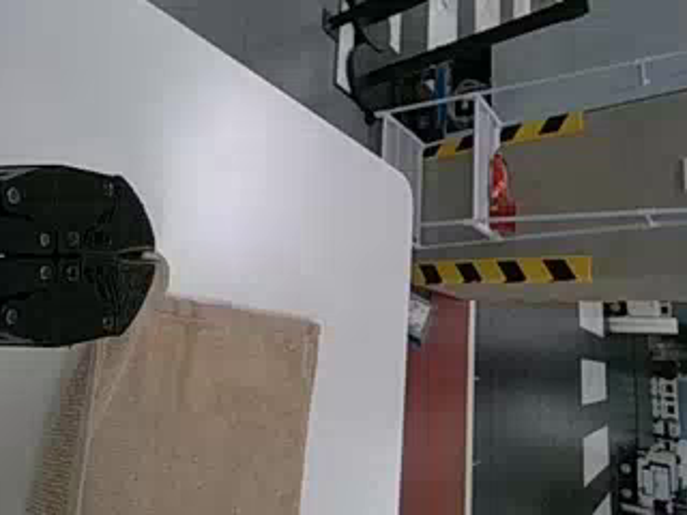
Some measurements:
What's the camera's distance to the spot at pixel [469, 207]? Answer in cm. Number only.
220.9

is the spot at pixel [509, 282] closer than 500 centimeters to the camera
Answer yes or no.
yes

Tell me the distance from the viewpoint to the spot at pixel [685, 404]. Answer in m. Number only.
12.323

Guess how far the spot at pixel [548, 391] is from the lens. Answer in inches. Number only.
180.3

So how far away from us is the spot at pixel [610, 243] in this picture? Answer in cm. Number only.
183.5

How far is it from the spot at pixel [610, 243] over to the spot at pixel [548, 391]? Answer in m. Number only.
3.193

